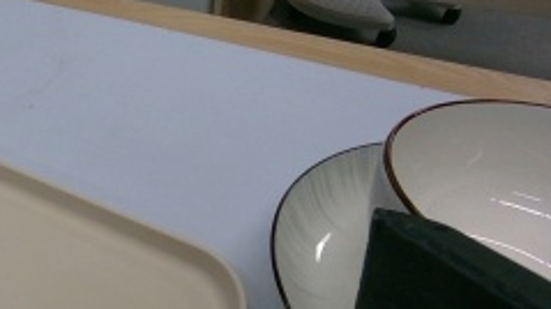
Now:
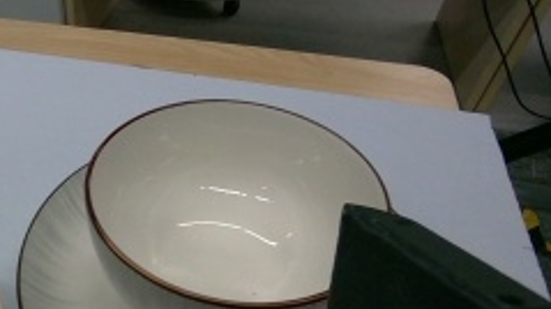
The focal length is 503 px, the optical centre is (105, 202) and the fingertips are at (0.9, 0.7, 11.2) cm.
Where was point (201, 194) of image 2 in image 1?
[496, 208]
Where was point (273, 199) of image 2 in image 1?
out of view
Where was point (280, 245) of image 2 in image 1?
out of view
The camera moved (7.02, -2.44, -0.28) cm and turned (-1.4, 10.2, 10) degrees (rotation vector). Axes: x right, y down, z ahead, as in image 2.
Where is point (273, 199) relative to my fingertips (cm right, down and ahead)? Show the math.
Match in image 1: out of view, so can't triangulate
Depth by eye ≈ 23.8 cm
Right of the camera = (x - centre x) * depth / focal length = (273 - 105) * 23.8 / 503 = 7.9 cm
Down from the camera = (y - centre y) * depth / focal length = (199 - 202) * 23.8 / 503 = -0.1 cm
From the fingertips = (right, down, depth) - fingertips = (7.9, -0.1, 23.8) - (0.9, 0.7, 11.2) = (7.0, -0.8, 12.6) cm
Would the fingertips close on that exact spot? no
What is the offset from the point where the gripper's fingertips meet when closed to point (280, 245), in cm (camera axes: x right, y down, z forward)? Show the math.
Match in image 1: out of view, so can't triangulate
Depth by eye ≈ 23.2 cm
Right of the camera = (x - centre x) * depth / focal length = (280 - 105) * 23.2 / 503 = 8.1 cm
Down from the camera = (y - centre y) * depth / focal length = (245 - 202) * 23.2 / 503 = 2.0 cm
From the fingertips = (right, down, depth) - fingertips = (8.1, 2.0, 23.2) - (0.9, 0.7, 11.2) = (7.2, 1.3, 12.0) cm
Would the fingertips close on that exact spot? no
